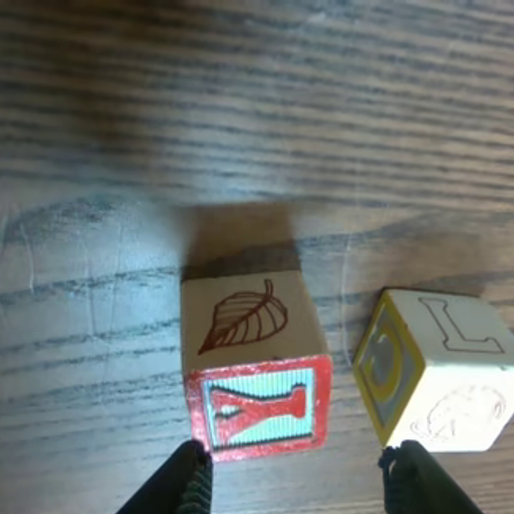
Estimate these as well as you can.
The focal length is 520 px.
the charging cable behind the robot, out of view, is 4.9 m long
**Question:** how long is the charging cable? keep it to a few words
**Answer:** 4.9 m long

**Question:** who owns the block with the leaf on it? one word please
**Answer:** unknown

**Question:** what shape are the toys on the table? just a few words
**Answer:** they're cubes

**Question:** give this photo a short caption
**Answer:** two toy blocks on a wooden surface

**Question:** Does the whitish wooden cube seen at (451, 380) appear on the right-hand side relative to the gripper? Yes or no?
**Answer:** yes

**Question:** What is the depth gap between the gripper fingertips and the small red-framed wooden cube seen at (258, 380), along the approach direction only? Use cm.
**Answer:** 1.3 centimeters

